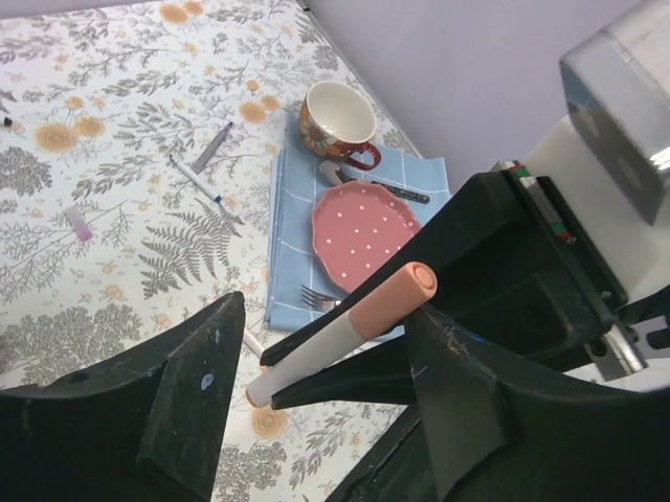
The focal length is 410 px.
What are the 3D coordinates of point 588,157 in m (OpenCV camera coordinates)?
(0.082, -0.030, 0.127)

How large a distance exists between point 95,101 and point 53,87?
48 millimetres

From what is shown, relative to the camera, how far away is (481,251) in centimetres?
14.2

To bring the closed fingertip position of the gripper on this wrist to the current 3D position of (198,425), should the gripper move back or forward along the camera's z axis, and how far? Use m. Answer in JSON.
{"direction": "back", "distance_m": 0.049}

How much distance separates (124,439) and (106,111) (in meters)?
0.562

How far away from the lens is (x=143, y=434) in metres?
0.072

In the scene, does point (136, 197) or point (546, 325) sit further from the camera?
point (136, 197)

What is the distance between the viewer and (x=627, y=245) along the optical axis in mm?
120

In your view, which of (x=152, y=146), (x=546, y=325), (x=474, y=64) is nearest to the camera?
(x=546, y=325)

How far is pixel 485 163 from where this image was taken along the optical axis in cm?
71.4

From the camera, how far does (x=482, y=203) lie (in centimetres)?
13.6

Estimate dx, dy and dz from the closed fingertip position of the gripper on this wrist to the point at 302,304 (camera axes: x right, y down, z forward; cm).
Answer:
(-3.0, 4.6, 37.3)

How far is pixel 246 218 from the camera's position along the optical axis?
0.547 m

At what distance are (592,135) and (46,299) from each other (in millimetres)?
473

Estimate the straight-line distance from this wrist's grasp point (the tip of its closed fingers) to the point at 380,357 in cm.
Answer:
3.0

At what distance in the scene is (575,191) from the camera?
0.435 feet

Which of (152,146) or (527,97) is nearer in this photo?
(152,146)

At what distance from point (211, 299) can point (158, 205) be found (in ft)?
0.442

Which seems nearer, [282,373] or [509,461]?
[509,461]

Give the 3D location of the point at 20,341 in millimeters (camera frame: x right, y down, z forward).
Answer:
(-294, 83, 389)

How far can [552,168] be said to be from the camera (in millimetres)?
139

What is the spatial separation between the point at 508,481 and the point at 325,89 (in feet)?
1.977

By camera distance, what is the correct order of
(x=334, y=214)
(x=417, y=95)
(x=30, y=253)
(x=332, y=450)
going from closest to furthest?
(x=30, y=253) → (x=332, y=450) → (x=334, y=214) → (x=417, y=95)

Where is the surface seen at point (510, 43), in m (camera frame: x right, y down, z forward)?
(0.273, -0.315, 0.604)

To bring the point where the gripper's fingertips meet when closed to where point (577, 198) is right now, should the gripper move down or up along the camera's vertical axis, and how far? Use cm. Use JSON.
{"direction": "up", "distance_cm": 3.6}

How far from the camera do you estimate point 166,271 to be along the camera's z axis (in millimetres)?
475

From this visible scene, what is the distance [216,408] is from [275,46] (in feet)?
2.339
